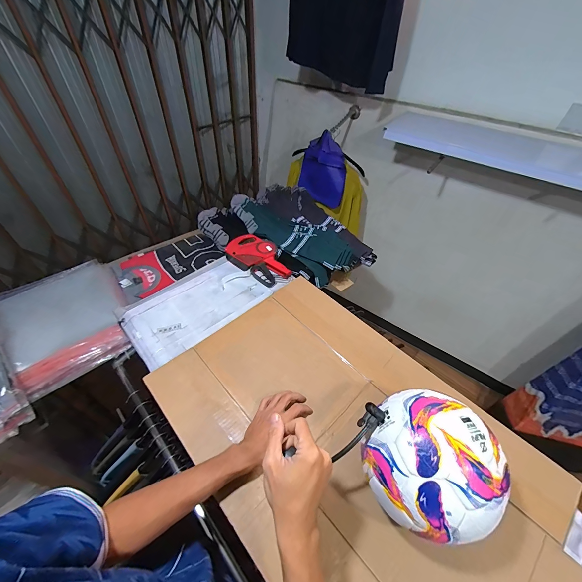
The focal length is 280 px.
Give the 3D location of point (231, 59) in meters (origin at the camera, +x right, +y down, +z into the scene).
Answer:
(-0.378, -1.459, 1.794)

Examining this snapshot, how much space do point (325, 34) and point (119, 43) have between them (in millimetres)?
1049

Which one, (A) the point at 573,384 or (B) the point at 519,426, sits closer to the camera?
(A) the point at 573,384

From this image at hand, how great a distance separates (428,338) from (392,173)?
1.09m

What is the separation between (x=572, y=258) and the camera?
4.255ft

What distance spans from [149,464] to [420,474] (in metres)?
0.70

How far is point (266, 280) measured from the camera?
883mm

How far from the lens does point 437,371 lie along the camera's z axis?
180.4 cm

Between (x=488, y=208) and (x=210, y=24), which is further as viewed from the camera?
(x=210, y=24)

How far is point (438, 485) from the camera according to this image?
372 mm

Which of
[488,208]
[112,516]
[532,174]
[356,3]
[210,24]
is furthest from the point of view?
[210,24]

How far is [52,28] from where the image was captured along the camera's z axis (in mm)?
1280

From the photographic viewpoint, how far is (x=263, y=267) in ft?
2.98

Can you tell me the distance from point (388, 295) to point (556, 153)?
1128 millimetres

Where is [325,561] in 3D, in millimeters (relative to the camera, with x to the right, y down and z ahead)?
(56, 442, 464)

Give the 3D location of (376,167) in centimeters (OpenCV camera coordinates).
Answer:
(50.1, -72.3, 166.8)

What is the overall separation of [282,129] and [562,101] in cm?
146.0

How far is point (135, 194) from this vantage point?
1964 millimetres

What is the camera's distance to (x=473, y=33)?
122.7 centimetres

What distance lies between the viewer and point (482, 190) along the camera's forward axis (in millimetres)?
1417

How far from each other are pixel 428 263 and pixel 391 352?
130.3 cm

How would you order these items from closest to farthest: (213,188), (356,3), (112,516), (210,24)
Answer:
(112,516) < (356,3) < (210,24) < (213,188)

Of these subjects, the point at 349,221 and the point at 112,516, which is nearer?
the point at 112,516
